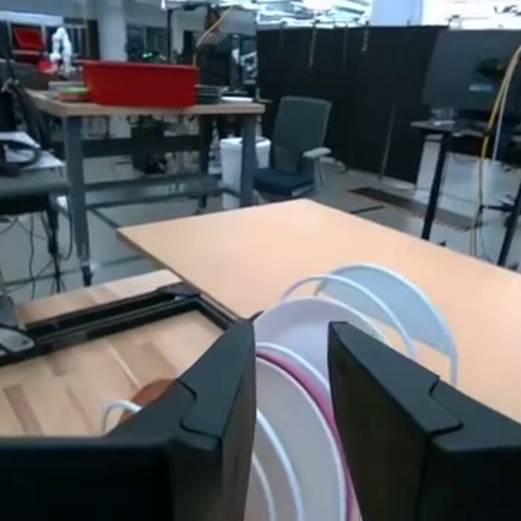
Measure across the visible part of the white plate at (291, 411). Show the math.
Physical size: about 3.7 cm
Edges: (284, 446), (327, 428)
Size in the image = sqrt((327 - 284)^2 + (446 - 428)^2) = 47 px
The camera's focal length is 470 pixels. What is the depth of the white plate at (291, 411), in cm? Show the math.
Depth = focal length * physical size / size in the image = 470 * 3.7 / 47 = 37.0 cm
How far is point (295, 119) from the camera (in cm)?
344.2
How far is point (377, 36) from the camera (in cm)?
491.1
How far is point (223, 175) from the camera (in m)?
3.58
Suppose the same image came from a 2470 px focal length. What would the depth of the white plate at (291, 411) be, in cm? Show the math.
Depth = focal length * physical size / size in the image = 2470 * 3.7 / 47 = 194.4 cm
